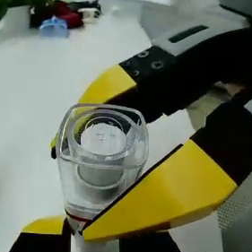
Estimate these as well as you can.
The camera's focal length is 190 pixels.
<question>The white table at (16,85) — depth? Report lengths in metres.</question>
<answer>About 0.303 metres.</answer>
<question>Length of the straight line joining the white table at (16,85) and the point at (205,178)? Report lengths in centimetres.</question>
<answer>About 34.8 centimetres.</answer>
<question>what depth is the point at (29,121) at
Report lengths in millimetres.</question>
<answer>About 235 millimetres.</answer>
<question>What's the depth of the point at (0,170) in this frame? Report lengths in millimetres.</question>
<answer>About 167 millimetres.</answer>
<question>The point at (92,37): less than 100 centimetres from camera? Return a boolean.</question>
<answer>True</answer>
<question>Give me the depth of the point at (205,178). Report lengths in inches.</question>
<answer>About 2.1 inches.</answer>
